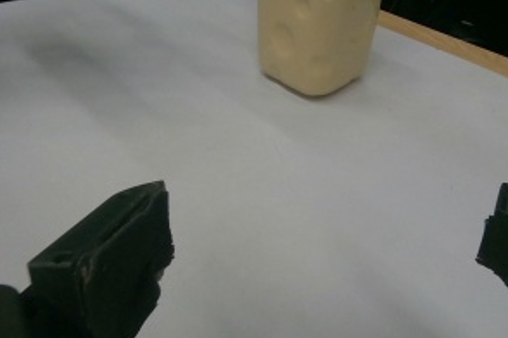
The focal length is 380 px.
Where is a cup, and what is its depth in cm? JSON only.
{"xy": [320, 28], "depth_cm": 28.2}
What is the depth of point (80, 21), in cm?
41.8
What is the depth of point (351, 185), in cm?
25.9
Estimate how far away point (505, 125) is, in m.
0.323
